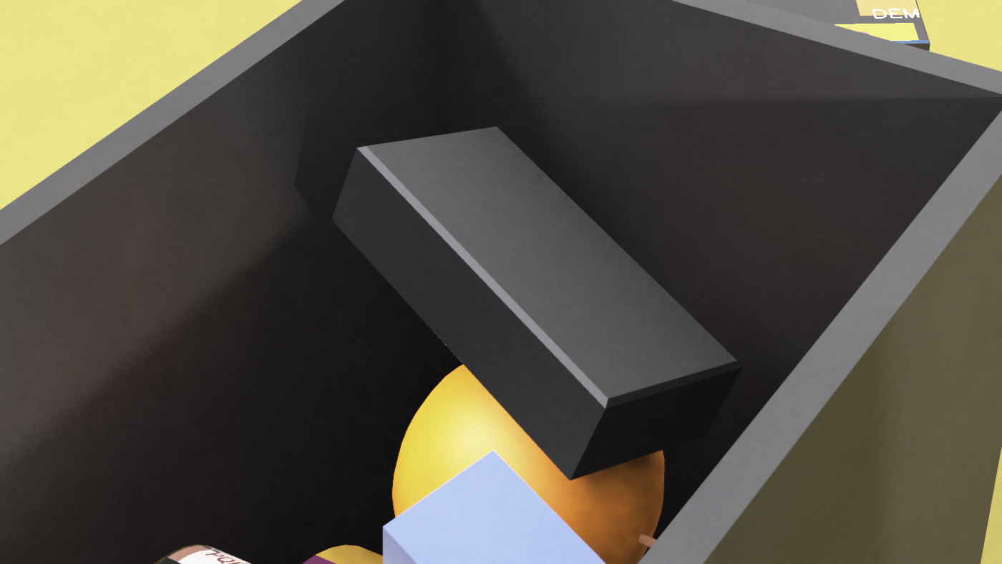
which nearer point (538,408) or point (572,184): Point (538,408)
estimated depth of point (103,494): 0.511 m
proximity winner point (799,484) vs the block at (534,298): Point (799,484)
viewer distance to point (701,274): 0.578 m
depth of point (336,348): 0.590 m
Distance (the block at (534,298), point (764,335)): 0.129 m
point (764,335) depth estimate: 0.577 m
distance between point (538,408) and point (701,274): 0.130 m
